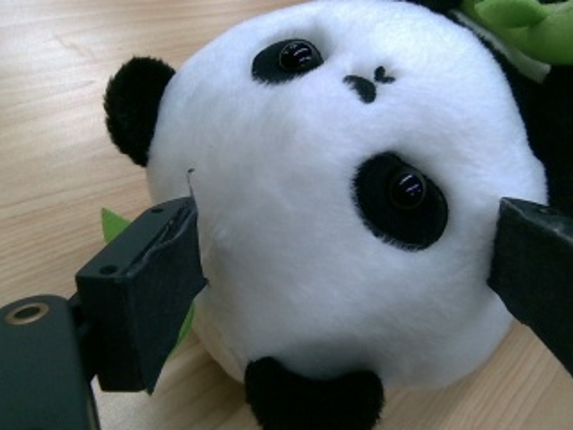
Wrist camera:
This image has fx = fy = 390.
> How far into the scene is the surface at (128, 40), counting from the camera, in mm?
265
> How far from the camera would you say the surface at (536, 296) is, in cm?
7.6
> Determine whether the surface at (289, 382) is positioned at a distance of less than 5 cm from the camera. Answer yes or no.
no
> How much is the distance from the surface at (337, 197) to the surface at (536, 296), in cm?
4.9
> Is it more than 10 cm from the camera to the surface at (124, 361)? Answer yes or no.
no
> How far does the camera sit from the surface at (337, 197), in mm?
100
